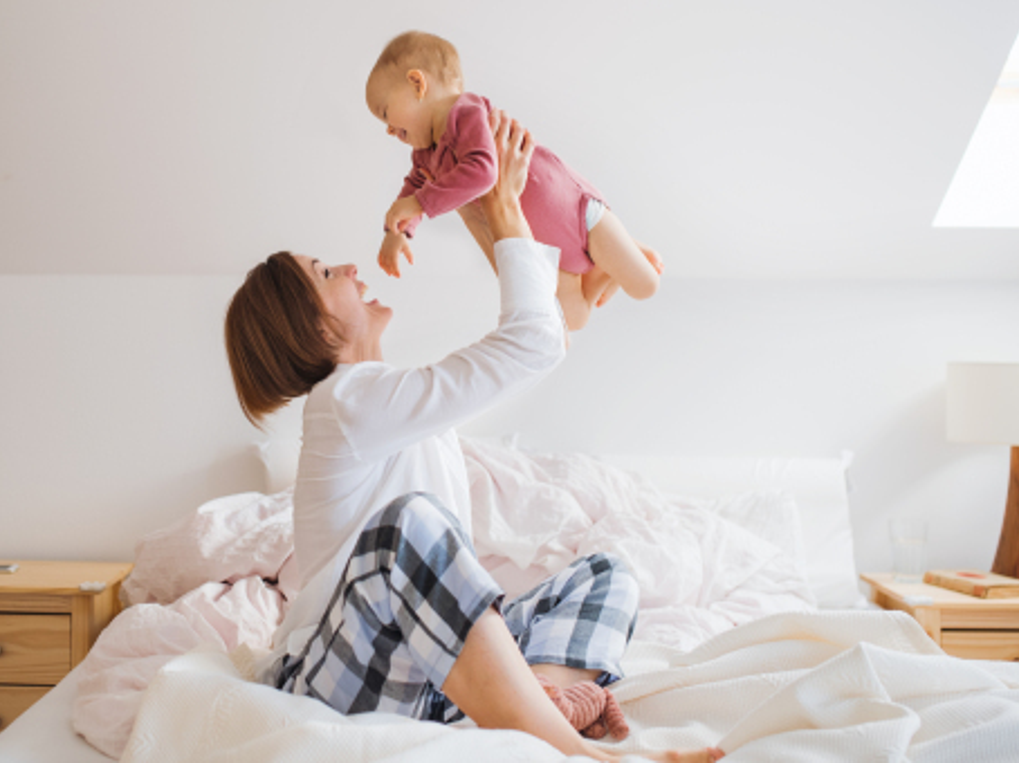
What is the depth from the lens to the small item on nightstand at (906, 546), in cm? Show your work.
Edges: (908, 517), (908, 582)
True span across the line of sight ≈ 17.7 cm
Span in pixels = 582 - 517 = 65 px
Focal length ≈ 960 px
Distance from the camera = focal length × true span / span in pixels = 960 × 17.7 / 65 = 261.4 cm
